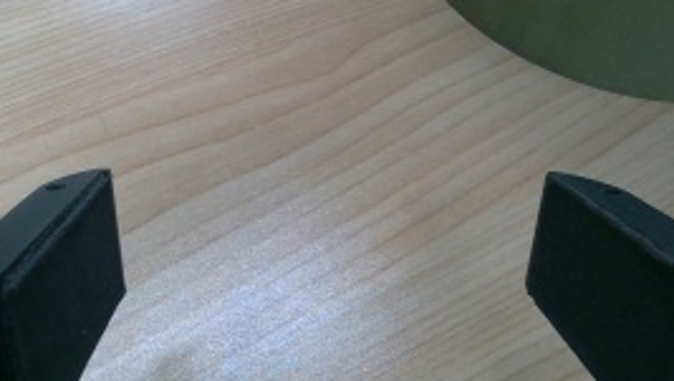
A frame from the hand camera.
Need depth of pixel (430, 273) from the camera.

0.149 metres

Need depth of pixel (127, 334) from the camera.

0.129 metres

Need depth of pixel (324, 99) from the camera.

0.177 metres

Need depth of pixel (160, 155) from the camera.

0.158 metres

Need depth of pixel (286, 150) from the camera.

0.165 metres

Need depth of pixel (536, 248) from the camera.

0.110 metres

